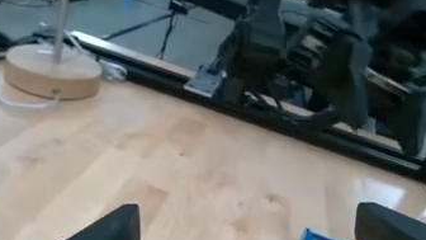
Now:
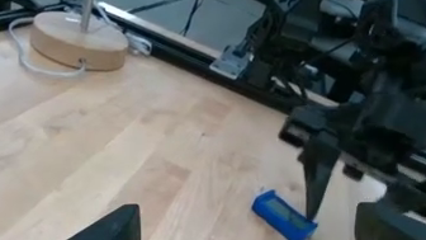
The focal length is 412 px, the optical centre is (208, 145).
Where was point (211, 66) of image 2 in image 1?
[185, 86]
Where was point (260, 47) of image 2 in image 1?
[231, 63]
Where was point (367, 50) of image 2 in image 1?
moved
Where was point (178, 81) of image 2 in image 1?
[153, 104]
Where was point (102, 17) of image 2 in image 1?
[74, 46]
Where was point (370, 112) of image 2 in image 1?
moved
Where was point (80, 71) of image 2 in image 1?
[55, 102]
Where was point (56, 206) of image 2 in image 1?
[34, 237]
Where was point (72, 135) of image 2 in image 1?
[49, 165]
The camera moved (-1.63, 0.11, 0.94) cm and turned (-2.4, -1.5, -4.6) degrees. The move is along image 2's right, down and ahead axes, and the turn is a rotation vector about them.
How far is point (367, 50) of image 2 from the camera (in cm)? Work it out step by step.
Match in image 1: it moved, so can't triangulate
Depth by eye ≈ 45.1 cm
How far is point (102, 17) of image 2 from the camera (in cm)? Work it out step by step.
Match in image 1: (74, 46)
Lens distortion: small
Without the rotation = (74, 46) rotated by (2.4, 1.5, 4.6) degrees = (93, 18)
Disparity in x = 93 - 102 = -9 px, too small to triangulate
Depth by eye ≈ 68.2 cm
